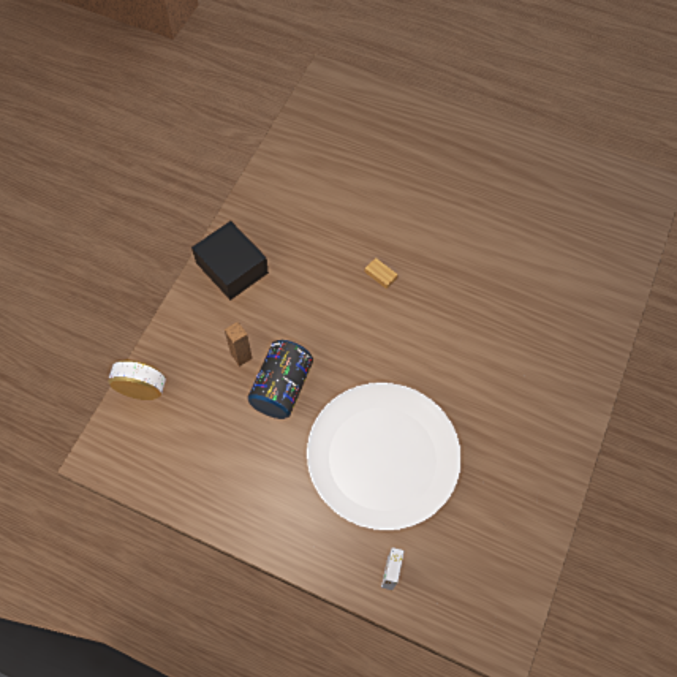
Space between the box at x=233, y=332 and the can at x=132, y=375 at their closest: 12 centimeters
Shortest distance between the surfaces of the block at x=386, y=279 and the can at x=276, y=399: 20 centimeters
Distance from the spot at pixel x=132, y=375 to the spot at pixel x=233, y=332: 17 centimeters
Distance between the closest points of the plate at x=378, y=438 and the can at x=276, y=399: 4 centimeters
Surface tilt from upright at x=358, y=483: 90°
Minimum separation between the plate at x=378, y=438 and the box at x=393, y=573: 4 centimeters
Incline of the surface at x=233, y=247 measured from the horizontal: 0°
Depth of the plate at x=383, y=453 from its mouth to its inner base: 2 centimeters
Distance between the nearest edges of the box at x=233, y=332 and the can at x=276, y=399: 3 centimeters
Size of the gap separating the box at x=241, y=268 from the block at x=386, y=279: 17 centimeters
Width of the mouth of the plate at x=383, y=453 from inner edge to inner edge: 24 centimeters
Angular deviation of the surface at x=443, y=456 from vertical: 66°
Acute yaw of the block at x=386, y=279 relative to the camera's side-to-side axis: 42°
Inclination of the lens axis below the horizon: 63°
